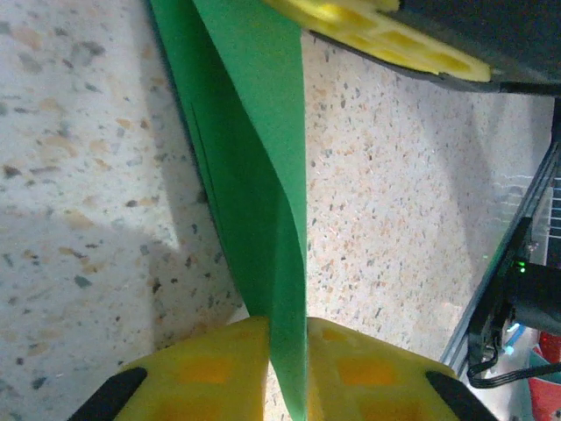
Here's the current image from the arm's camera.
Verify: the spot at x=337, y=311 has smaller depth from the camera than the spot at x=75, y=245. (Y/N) N
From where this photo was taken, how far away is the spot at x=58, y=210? roughly 6.1 cm
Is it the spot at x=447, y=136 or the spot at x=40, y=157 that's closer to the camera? the spot at x=40, y=157
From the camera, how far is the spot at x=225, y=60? roughly 7.1 cm
